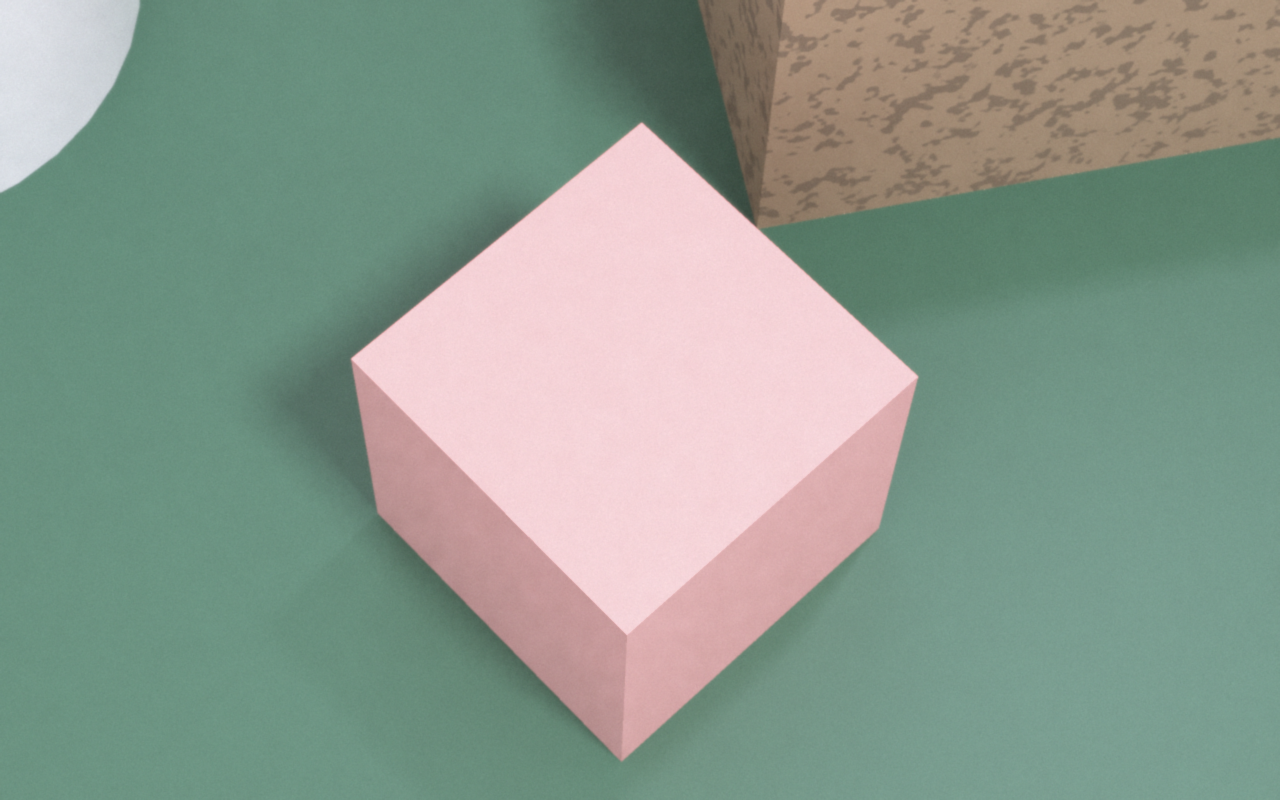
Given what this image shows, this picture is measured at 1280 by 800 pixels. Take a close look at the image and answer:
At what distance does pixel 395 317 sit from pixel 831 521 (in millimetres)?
77

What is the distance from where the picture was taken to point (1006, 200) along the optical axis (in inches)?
16.23

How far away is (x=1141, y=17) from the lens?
1.235 ft

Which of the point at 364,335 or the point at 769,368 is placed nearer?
the point at 769,368

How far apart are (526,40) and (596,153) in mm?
23

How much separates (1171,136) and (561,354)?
11.6cm

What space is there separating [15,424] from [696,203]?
0.109 meters

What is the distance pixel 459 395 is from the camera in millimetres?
341

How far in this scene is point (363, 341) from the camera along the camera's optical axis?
40.0cm

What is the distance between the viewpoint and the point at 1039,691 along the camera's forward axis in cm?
38.0

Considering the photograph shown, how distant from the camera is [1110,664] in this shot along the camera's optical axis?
15.02 inches

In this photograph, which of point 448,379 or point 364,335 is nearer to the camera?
point 448,379

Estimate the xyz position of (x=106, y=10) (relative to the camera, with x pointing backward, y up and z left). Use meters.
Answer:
(-0.405, 0.058, 0.079)

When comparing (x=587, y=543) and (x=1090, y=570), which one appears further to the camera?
(x=1090, y=570)

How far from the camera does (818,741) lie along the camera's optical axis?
376 mm

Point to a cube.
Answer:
(631,436)

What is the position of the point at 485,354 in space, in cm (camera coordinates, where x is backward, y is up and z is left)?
(-34.4, 0.6, 1.9)

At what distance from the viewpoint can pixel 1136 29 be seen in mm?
379
